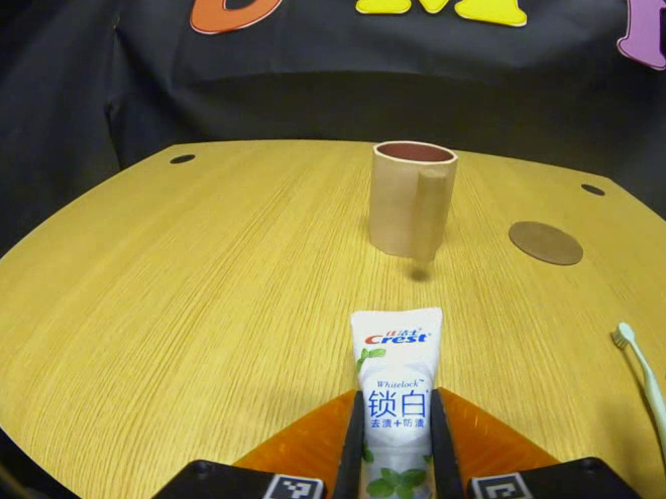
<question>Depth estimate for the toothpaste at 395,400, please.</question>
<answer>12.3 centimeters.</answer>
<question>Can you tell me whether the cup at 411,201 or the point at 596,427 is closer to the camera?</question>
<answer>The point at 596,427.</answer>
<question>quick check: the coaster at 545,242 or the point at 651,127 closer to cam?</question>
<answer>The coaster at 545,242.</answer>
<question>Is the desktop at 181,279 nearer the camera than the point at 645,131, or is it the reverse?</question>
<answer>The desktop at 181,279.</answer>
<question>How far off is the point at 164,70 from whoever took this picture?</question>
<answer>55.6 centimeters.</answer>
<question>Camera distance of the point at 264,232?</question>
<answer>30.9 centimeters.</answer>
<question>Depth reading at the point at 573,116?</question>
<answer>46.4 centimeters.</answer>
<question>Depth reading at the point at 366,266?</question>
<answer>25.9 centimeters.</answer>
